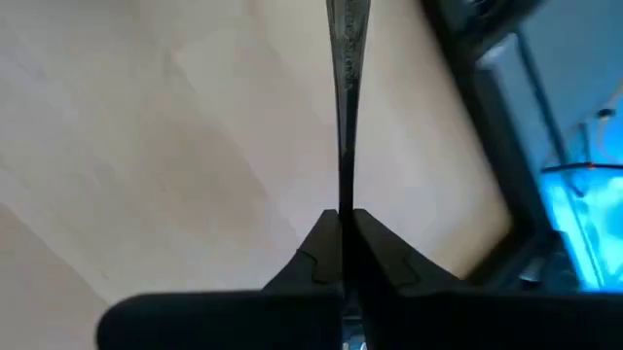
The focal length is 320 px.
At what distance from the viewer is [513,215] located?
267 mm

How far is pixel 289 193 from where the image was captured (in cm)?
18.4

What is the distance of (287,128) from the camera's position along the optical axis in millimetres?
180

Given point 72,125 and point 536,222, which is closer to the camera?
point 72,125

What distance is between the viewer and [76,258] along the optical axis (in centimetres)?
14.5

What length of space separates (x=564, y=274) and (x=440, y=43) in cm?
24.1

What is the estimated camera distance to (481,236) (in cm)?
25.3

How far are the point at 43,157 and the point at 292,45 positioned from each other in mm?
130

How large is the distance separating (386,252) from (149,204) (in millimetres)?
127

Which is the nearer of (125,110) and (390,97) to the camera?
(125,110)

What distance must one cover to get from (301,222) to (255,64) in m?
0.09

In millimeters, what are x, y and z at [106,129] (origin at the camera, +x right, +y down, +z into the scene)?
(-95, -21, 145)

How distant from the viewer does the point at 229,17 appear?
162 mm

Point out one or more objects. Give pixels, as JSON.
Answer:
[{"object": "dark grey metal fork", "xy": [341, 108]}]

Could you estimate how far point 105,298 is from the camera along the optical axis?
0.15m

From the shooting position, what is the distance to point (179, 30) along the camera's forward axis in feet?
0.50

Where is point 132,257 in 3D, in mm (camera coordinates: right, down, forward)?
(-88, 41, 154)

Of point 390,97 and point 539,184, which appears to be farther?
point 539,184
